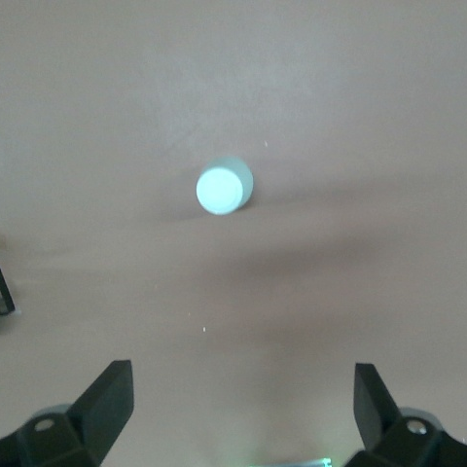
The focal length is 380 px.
what's the side-to-side gap from the fingers to the mint green cup @ x=223, y=186
4.5 cm to the left
Distance from the jaw tips to the mint green cup @ x=223, y=186 along the approach axis?
29.9 cm
How far is the mint green cup @ x=223, y=186 from the tool's pointing line, up or down, in the wrist camera image?
8.4 cm up
